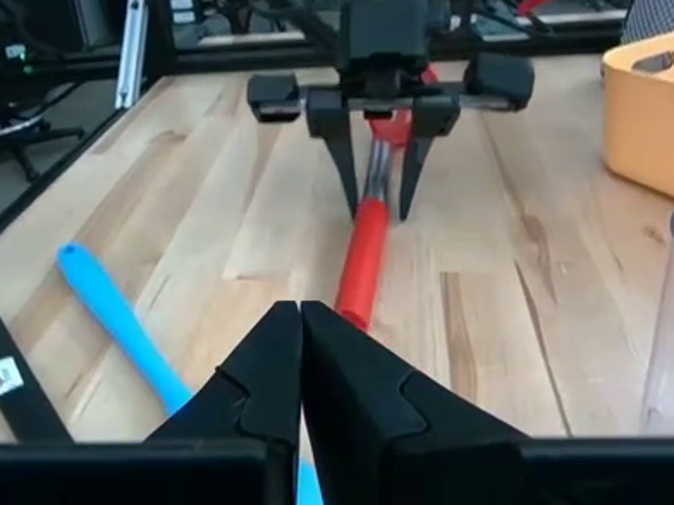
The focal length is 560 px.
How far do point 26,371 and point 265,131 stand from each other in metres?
0.327

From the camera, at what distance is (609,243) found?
1.182 feet

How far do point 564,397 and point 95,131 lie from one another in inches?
19.39

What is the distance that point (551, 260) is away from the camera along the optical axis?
349mm

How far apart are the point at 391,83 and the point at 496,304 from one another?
0.158 meters

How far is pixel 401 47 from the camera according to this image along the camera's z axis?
0.328m

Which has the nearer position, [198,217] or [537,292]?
[537,292]

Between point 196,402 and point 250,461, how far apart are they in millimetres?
34

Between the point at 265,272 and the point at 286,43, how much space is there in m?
0.467

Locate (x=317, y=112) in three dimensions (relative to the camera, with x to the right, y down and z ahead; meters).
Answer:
(-0.014, -0.094, 0.377)

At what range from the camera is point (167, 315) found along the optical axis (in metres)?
0.315

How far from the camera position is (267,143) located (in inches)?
19.90

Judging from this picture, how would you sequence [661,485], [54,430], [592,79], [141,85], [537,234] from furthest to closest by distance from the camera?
[141,85]
[592,79]
[537,234]
[54,430]
[661,485]

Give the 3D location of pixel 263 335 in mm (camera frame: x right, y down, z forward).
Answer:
(-12, 13, 88)

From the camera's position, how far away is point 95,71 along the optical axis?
0.704 m

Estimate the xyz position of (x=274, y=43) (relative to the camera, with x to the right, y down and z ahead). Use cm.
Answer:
(-8.3, -27.4, 72.3)

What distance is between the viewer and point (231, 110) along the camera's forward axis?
0.577 meters

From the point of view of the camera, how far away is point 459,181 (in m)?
0.431

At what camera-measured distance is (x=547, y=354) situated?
287mm

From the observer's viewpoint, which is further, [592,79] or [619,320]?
[592,79]

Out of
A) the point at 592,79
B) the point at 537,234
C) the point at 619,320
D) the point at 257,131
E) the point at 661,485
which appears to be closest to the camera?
the point at 661,485

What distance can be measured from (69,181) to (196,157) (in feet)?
0.370

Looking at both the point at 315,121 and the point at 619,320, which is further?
the point at 315,121
